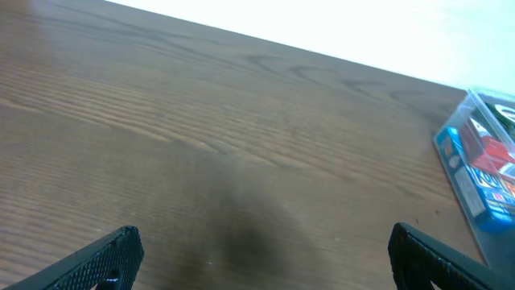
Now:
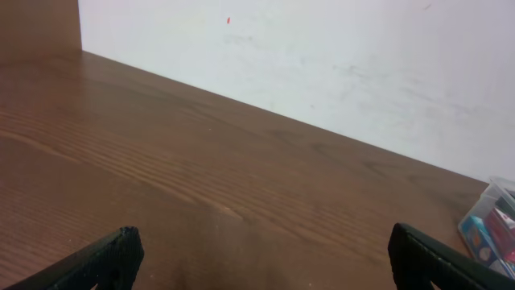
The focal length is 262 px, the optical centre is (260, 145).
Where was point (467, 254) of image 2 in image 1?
[438, 164]
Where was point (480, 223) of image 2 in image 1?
[454, 133]
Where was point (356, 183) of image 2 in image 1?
[336, 104]
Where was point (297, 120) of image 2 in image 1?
[276, 41]
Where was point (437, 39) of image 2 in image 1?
out of view
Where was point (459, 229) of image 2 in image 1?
[434, 140]
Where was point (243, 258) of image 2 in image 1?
[219, 189]
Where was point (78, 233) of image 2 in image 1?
[54, 183]
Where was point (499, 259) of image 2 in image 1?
[465, 166]
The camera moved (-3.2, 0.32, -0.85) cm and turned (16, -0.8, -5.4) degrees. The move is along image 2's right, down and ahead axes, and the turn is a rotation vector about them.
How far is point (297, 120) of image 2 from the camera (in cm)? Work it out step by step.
Same point in image 1: (276, 41)
Lens distortion: small
Corrected for the turn = (276, 41) rotated by (-16, 0.8, 5.4) degrees = (284, 121)
Shift in x = 284 - 297 = -13 px
Pixels from centre = 284 - 260 = 24 px
Depth = (focal length * move right - pixels from centre * move ahead) / shift = (262 * (-3.2) - 24 * (-0.85)) / (-13) = (-838.4 - (-20.4)) / (-13) = -818 / (-13) = 62.9 cm
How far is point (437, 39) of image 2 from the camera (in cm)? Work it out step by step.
Same point in image 1: out of view, so can't triangulate
Depth by eye: about 48.4 cm
